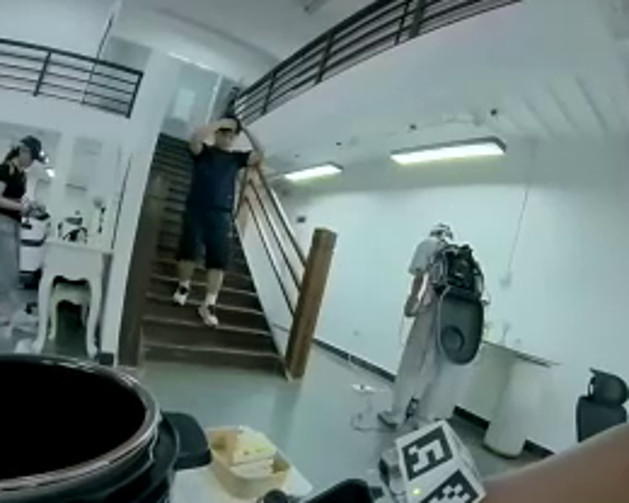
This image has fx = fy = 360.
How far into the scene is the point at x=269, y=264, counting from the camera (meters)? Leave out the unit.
3.92
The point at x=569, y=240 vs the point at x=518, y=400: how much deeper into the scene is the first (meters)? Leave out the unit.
0.47
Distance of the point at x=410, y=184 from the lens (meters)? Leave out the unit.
4.22
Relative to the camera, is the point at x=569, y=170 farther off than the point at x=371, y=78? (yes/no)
no
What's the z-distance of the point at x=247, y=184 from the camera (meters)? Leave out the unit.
4.89
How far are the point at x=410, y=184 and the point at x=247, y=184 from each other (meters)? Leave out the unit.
2.02
